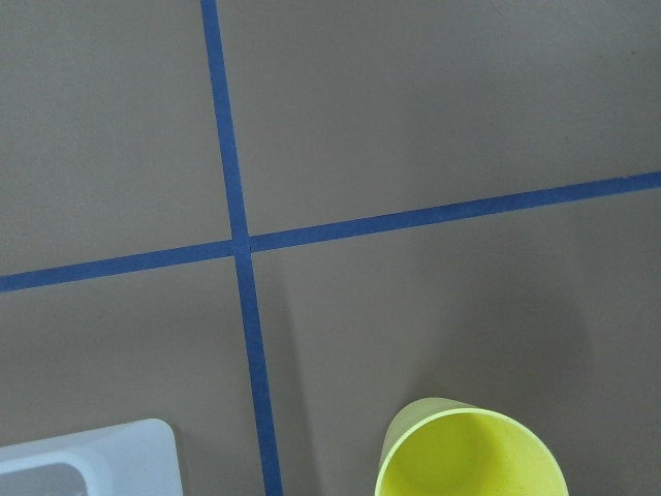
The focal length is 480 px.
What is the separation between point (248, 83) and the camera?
0.971ft

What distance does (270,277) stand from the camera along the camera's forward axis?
0.282m

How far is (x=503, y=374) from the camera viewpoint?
27.1 centimetres

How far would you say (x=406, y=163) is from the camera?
0.941 feet

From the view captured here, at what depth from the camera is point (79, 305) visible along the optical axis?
0.283 metres

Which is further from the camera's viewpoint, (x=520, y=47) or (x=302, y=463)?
(x=520, y=47)

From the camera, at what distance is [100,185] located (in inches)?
11.47

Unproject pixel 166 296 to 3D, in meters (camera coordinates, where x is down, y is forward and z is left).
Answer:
(0.027, 0.282, 0.096)

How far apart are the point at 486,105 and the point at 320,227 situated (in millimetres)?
124

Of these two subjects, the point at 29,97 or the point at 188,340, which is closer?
the point at 188,340

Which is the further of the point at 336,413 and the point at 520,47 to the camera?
the point at 520,47

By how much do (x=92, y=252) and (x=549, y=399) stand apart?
0.278m

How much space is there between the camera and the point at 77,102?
11.73 inches

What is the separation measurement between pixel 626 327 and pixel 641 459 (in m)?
0.072

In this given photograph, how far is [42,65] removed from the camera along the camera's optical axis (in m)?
0.302

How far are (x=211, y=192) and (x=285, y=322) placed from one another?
90 mm

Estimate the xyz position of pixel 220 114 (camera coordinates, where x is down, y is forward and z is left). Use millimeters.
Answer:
(-84, 294, 68)

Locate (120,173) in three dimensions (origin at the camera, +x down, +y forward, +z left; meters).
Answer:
(-0.047, 0.292, 0.128)

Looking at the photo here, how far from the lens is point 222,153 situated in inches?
11.47

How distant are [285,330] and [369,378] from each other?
0.181 feet

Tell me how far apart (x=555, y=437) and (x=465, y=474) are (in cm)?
5.4
